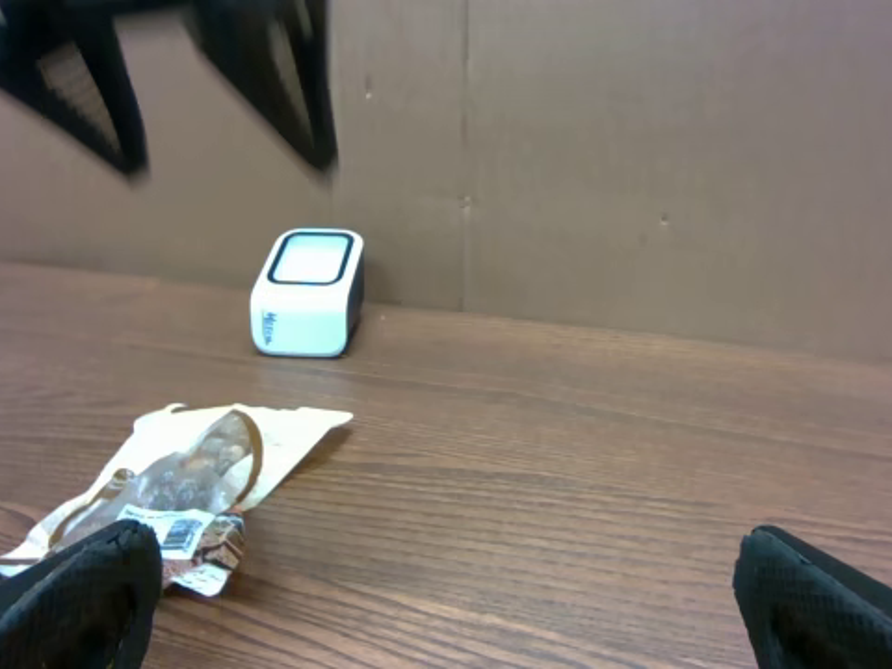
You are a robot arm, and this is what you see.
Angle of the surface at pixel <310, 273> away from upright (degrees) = 72 degrees
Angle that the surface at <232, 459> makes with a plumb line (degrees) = 56 degrees
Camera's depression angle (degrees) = 25 degrees
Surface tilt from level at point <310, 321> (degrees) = 86 degrees
